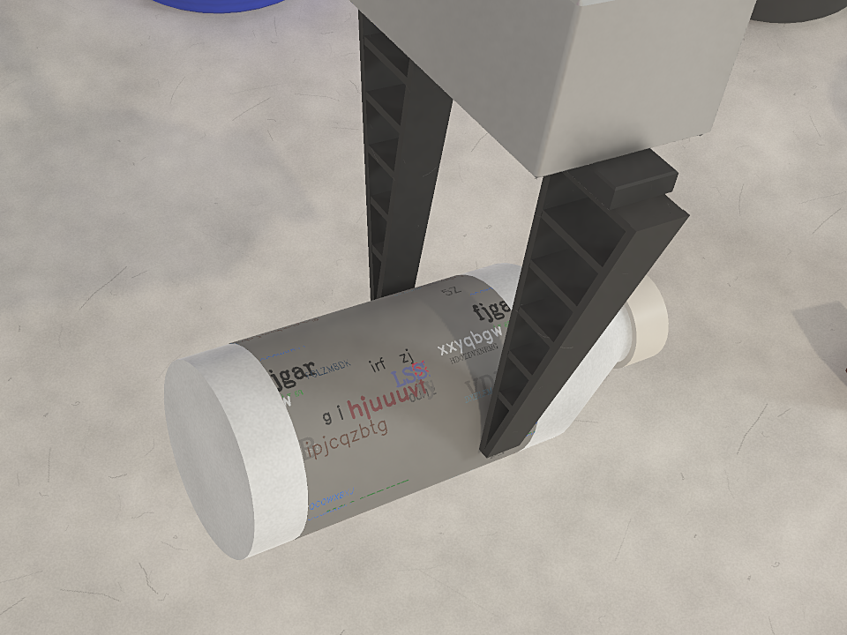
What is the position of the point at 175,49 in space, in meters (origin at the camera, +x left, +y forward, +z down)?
(0.132, 0.673, -0.142)

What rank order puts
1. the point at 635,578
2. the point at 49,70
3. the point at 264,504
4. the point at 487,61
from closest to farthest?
the point at 487,61 → the point at 264,504 → the point at 635,578 → the point at 49,70

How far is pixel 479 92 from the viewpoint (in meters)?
0.267

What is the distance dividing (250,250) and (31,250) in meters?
0.100

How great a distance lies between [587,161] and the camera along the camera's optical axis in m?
0.264

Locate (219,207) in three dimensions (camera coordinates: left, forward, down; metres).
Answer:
(0.097, 0.602, -0.052)

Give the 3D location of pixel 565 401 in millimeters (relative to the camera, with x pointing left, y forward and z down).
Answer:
(-40, 358, 24)

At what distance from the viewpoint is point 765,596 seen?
48.3cm

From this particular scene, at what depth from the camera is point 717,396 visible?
0.541 metres

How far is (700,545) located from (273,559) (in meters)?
0.167

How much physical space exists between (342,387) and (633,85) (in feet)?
0.366

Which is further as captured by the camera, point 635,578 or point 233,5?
point 233,5

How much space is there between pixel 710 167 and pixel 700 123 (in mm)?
363

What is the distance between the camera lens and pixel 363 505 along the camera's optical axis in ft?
1.098

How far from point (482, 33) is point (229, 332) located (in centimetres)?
31.6

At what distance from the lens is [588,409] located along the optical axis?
1.755 feet

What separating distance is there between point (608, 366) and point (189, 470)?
0.126m

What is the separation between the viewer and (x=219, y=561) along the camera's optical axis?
0.485m

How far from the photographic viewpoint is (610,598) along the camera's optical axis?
1.575 ft

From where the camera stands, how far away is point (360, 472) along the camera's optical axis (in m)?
0.324

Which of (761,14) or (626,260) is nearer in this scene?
(626,260)

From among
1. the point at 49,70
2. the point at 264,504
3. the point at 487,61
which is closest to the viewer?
the point at 487,61
